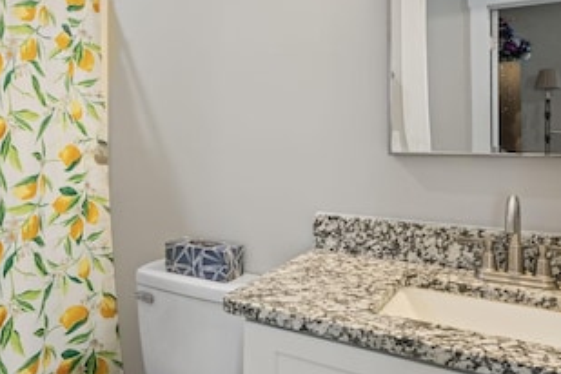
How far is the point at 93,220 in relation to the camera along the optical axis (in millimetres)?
1827

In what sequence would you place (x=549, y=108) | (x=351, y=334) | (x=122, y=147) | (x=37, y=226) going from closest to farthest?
1. (x=351, y=334)
2. (x=549, y=108)
3. (x=37, y=226)
4. (x=122, y=147)

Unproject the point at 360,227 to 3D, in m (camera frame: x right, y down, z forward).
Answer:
(0.20, 0.10, 1.51)

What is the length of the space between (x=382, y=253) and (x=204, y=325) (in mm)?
549

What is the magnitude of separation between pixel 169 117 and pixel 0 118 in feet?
1.83

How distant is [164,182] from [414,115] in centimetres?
85

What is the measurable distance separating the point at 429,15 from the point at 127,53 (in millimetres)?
1014

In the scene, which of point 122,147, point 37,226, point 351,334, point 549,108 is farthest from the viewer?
point 122,147

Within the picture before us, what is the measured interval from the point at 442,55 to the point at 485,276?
546 millimetres

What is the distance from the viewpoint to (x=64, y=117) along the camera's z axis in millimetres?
1668

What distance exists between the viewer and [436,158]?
1445 mm

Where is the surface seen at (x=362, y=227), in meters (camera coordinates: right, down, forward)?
(0.21, 0.10, 1.50)

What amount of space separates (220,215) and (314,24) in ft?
2.17

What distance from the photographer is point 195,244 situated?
168 centimetres

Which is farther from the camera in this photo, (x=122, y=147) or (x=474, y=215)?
(x=122, y=147)

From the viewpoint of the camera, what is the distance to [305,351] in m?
1.06

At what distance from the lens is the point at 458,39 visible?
4.60 feet

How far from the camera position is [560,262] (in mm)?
1331

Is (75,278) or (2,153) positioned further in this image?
(75,278)

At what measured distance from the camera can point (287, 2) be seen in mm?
1538

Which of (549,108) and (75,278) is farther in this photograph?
(75,278)

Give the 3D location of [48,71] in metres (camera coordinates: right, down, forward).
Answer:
(-0.76, -0.38, 1.59)

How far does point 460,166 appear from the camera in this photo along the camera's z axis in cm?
142
